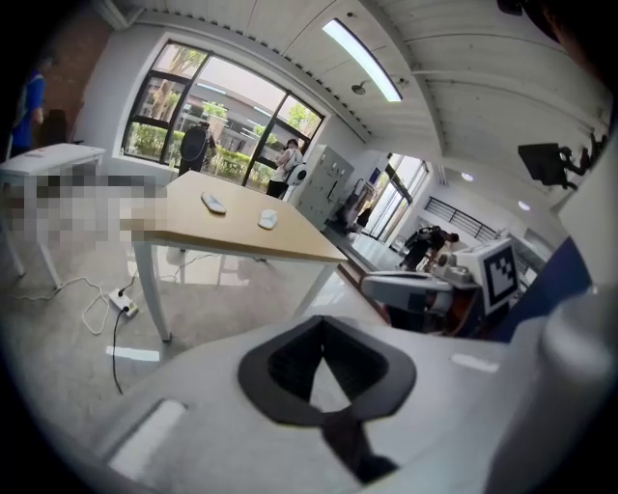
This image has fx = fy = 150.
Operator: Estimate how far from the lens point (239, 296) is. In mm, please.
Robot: 1012 mm
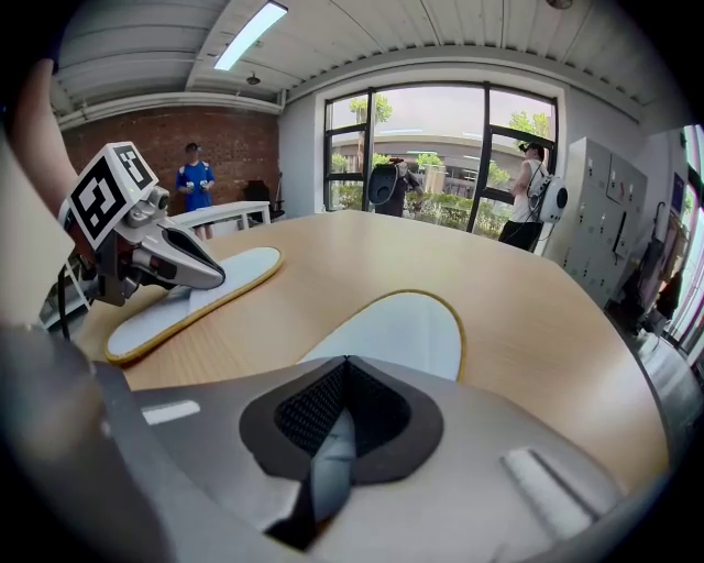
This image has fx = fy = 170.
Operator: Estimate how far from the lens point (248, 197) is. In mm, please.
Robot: 2549 mm
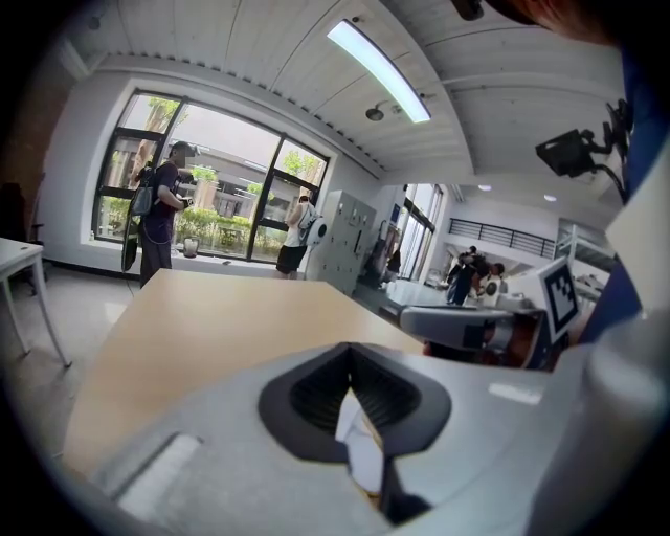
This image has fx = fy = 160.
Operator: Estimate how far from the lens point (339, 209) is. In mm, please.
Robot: 2196 mm
